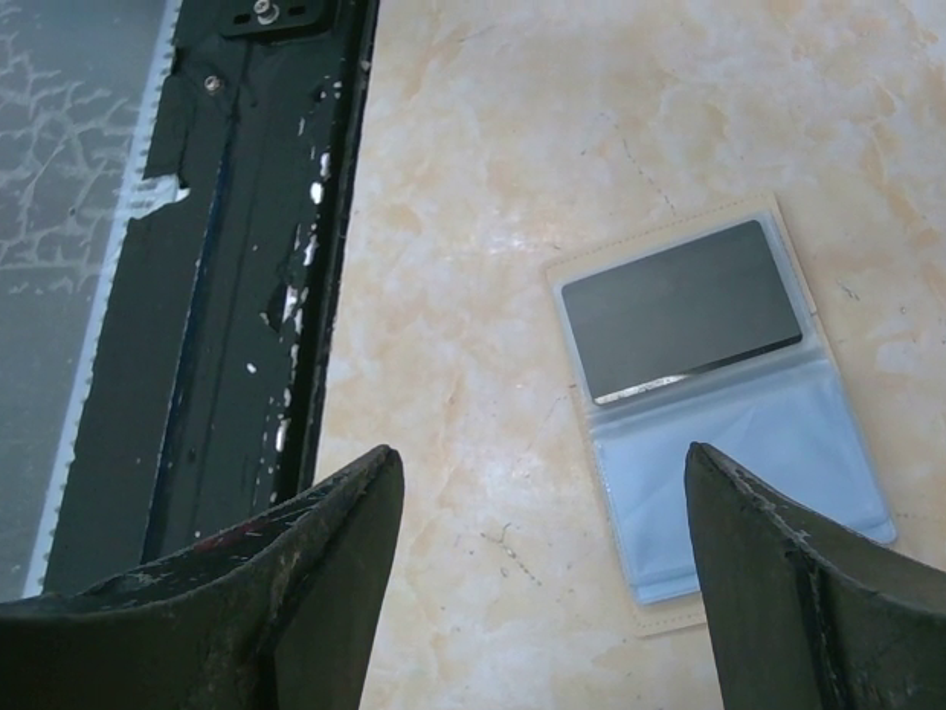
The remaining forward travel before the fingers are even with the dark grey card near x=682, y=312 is 10.9 cm.
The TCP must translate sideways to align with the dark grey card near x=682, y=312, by 5.3 cm to the right.
